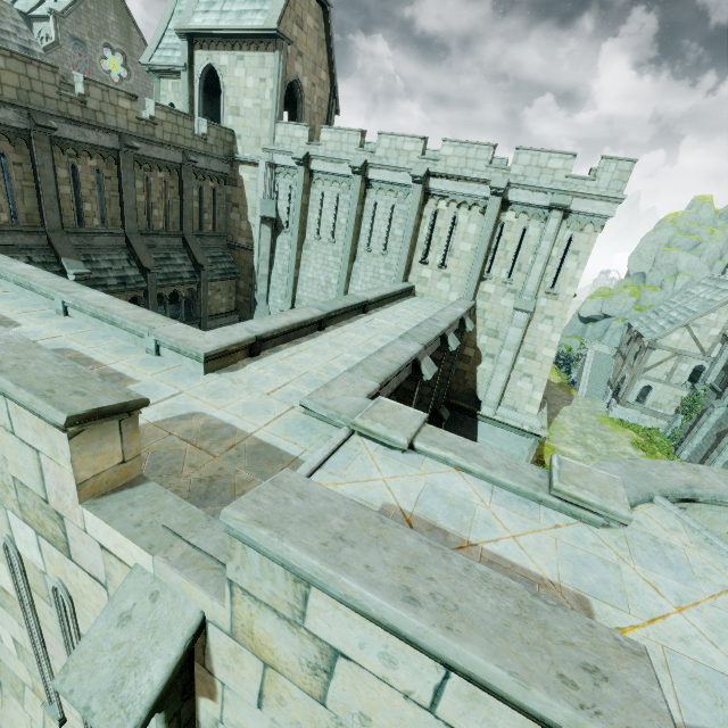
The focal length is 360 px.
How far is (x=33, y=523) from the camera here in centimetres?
372

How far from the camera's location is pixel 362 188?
729 inches

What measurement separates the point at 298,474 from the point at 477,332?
16.9 m

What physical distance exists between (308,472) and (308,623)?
263 cm

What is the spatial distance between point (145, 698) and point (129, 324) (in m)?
7.31

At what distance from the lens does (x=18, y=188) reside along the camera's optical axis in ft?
44.4

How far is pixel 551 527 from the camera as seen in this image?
188 inches

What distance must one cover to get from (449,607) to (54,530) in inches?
151

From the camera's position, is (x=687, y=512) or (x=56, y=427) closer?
(x=56, y=427)

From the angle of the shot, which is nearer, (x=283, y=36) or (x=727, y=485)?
(x=727, y=485)

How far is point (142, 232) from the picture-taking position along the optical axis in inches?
709

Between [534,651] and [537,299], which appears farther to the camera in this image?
[537,299]

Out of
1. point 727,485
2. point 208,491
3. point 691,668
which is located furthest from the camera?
point 727,485

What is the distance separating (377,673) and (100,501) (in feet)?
8.87

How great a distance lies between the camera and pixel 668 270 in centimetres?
4128

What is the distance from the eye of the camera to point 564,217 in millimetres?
15414

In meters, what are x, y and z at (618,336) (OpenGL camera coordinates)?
(30.10, 3.30, -43.09)

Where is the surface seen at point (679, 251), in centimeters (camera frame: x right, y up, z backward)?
(3493, 1240, -4028)

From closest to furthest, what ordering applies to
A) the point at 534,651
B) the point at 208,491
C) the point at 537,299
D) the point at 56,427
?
the point at 534,651 → the point at 56,427 → the point at 208,491 → the point at 537,299

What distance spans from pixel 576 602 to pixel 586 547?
0.94m

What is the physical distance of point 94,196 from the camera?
51.9 ft

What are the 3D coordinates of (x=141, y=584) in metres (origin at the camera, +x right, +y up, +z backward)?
(-1.74, -1.73, -2.85)

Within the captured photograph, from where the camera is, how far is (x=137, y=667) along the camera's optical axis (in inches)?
101
